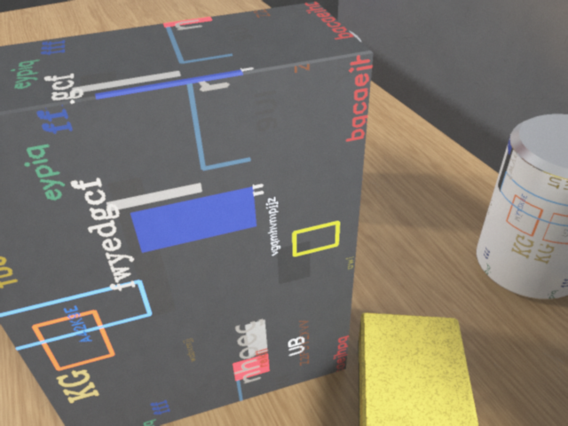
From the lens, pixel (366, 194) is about 0.456 metres away.
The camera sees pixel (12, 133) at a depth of 0.166 metres.
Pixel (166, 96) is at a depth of 0.174 metres.
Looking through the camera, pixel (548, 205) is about 0.309 metres away.
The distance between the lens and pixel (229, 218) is 0.216 metres.
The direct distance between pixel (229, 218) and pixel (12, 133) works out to 0.087 metres.
